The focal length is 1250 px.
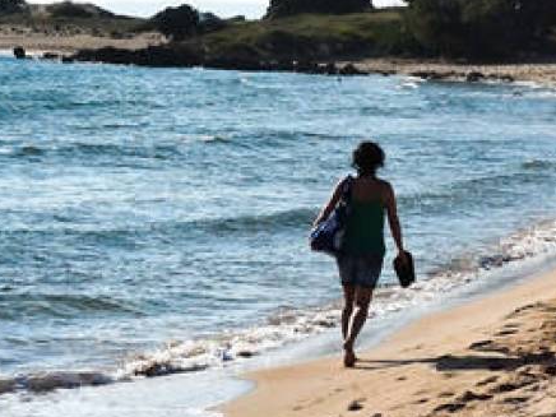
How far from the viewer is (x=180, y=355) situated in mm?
12530

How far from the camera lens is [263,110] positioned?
2260 inches

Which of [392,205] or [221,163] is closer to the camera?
[392,205]

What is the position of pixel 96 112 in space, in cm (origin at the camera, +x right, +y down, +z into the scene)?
(-743, -395, 5309)

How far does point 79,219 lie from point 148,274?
5326 millimetres

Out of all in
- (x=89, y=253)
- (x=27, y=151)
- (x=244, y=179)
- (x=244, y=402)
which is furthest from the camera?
(x=27, y=151)

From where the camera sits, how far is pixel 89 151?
36332 mm

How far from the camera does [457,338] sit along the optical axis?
12080 mm

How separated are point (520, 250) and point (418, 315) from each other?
496cm

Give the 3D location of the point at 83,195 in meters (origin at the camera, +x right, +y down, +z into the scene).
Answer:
(-3.85, -0.25, 25.71)

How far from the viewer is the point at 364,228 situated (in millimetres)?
11019

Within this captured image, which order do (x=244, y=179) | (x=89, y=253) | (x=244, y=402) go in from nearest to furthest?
(x=244, y=402) → (x=89, y=253) → (x=244, y=179)

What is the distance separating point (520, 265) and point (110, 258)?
5.79 meters

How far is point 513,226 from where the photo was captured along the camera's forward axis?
21.4 metres

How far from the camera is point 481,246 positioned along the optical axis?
19.1 m

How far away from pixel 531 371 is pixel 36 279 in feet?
26.9

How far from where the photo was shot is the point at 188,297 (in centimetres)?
1550

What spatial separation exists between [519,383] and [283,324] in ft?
15.6

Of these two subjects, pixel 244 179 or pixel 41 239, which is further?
pixel 244 179

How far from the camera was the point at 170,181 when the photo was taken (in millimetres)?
28697

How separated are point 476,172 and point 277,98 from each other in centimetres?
3721

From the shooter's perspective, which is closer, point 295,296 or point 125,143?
point 295,296

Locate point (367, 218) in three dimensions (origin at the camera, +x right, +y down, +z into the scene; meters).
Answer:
(0.79, 0.09, 11.01)
